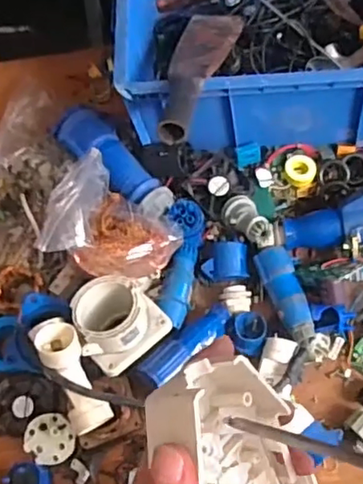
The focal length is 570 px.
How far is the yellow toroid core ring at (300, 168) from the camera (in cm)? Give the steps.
Edges: (300, 153), (300, 188)
Physical size ≈ 5.3 cm
Size in pixels = 188 − 153 = 35 px
Distance from the camera = focal length × physical size ÷ size in pixels = 570 × 5.3 ÷ 35 = 86.3 cm
